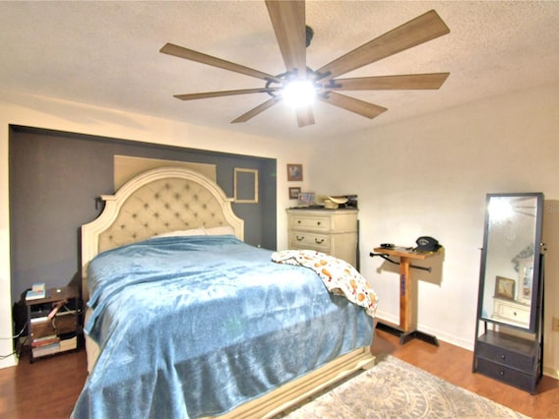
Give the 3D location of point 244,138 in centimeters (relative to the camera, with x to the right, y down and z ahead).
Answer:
(-45, -90, 368)

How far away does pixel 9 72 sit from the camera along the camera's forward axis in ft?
6.31

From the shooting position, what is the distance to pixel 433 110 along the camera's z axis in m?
2.90

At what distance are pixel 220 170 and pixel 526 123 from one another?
307cm

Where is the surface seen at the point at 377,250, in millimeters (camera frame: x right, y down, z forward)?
(1010, 425, 3102)

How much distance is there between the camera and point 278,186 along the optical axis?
4.03 m

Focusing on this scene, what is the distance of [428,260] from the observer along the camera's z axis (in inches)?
120

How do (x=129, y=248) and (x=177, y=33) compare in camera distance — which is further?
(x=129, y=248)

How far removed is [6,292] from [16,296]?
377 millimetres

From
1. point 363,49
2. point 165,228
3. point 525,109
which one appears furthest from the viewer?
point 165,228

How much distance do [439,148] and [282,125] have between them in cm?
160

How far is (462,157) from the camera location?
2.79 m

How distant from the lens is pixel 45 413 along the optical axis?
175 centimetres

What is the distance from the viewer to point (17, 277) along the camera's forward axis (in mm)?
2555

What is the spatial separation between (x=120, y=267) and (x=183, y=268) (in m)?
0.47

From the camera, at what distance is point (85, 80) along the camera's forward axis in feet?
6.73

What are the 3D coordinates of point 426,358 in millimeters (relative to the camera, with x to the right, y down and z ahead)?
(1241, 1264, 2551)

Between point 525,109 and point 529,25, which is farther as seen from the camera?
point 525,109

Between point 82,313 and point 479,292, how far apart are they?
11.3 ft

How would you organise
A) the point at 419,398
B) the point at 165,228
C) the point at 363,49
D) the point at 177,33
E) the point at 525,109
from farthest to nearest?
the point at 165,228 → the point at 525,109 → the point at 419,398 → the point at 177,33 → the point at 363,49

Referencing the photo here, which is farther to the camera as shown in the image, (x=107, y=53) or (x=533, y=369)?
(x=533, y=369)

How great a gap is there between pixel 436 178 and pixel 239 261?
2.09 m

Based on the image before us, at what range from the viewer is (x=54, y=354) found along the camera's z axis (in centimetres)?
240
